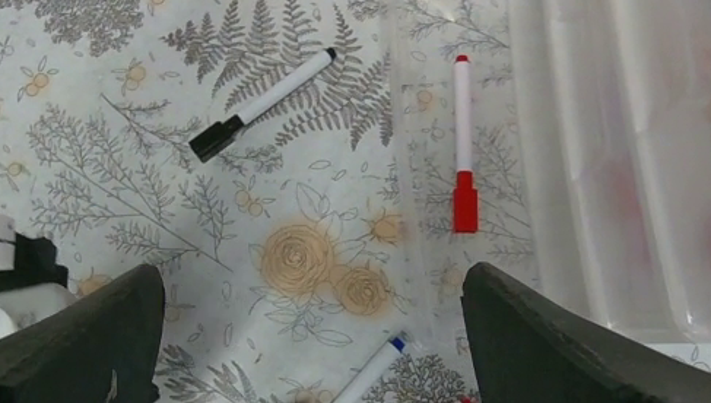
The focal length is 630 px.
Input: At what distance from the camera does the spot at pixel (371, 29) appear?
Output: That's 39.7 centimeters.
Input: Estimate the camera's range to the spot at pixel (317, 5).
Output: About 40.0 centimeters from the camera.
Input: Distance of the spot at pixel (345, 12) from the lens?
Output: I'd say 39.9 centimeters.
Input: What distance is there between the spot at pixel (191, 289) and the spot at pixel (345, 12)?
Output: They're about 19.6 centimeters apart.
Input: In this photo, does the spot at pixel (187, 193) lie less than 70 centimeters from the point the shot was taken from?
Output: Yes.
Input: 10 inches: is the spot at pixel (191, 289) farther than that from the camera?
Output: Yes.
